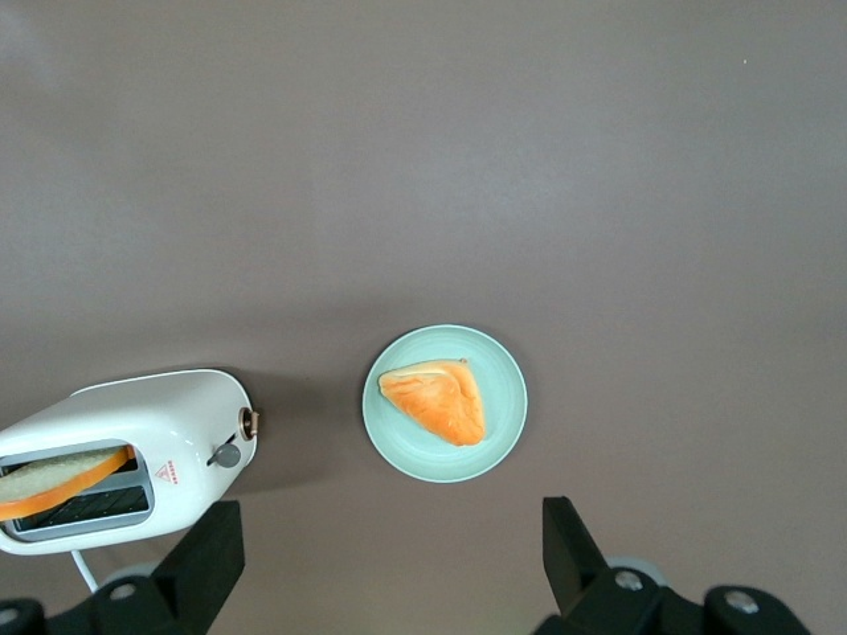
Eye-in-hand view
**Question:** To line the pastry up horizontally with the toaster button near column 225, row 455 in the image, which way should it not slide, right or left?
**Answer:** Right

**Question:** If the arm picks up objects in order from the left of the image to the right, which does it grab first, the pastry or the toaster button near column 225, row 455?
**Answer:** The toaster button

